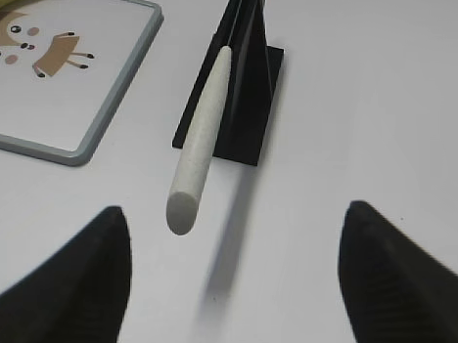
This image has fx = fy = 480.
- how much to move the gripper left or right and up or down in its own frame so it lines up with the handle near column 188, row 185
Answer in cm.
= left: 2.6; down: 6.1
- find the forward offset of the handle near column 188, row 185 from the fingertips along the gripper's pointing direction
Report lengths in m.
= 0.139
